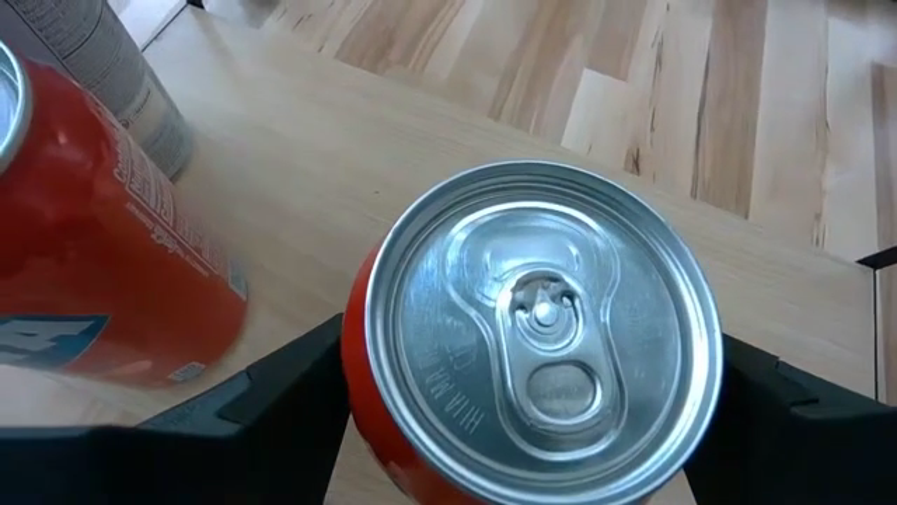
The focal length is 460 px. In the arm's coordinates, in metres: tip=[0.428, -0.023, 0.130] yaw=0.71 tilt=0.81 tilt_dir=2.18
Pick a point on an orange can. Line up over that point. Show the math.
Orange can: pixel (531, 337)
Spot straight below the gripper: (493, 335)
Offset right in the image ≈ 0.000 m
Offset up in the image ≈ -0.011 m
Image right, in the arm's axes = (cos(yaw), sin(yaw)) = (cos(0.71), sin(0.71)) = (0.758, 0.652)
Image up, in the arm's axes = (-sin(yaw), cos(yaw)) = (-0.652, 0.758)
Move = offset right × image right + offset up × image up = 0.000 × (0.758, 0.652) + (-0.011) × (-0.652, 0.758) = (0.007, -0.008) m
Goal = tip + move = (0.428, -0.023) + (0.007, -0.008) = (0.435, -0.031) m
Length of the move = √(0.007² + (-0.008)²) = 0.011 m
Lined up already (within 0.02 m)? 0.011 < 0.02, so yes
